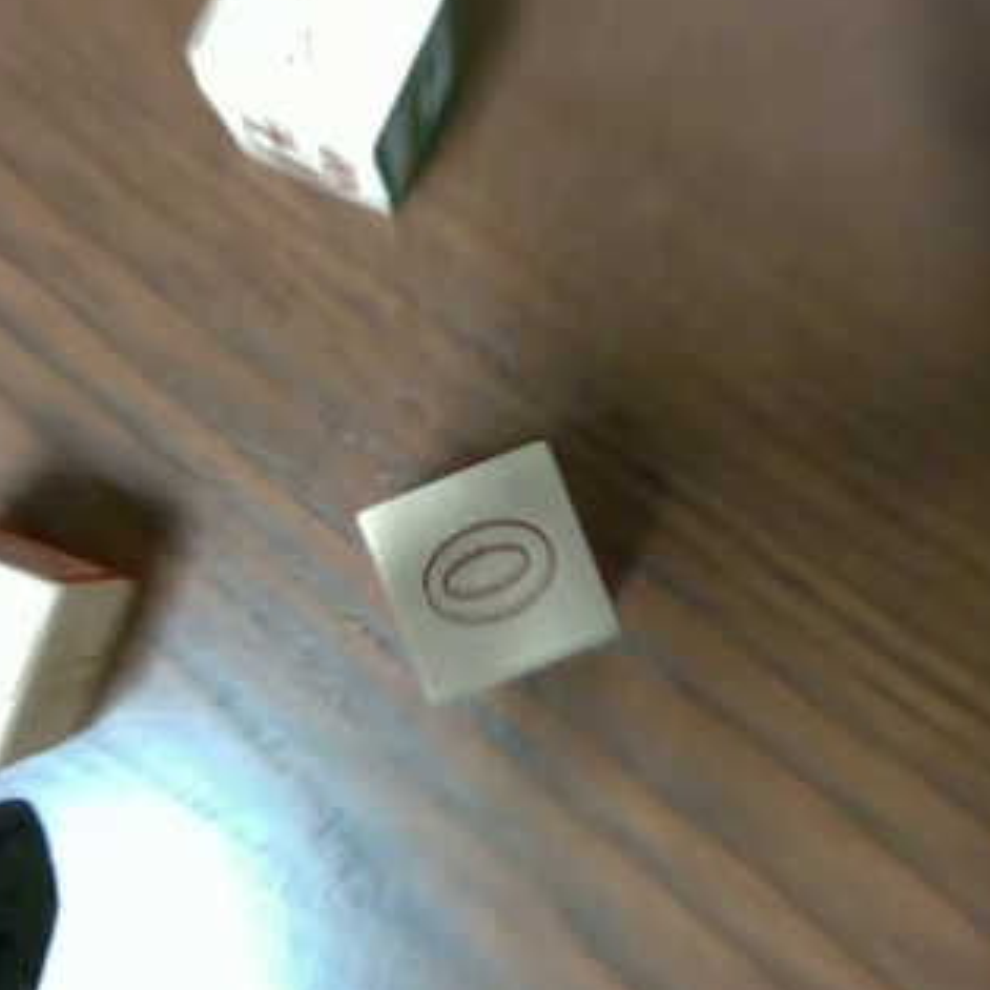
the snail block near <474, 543> width (real) (cm) = 2.9
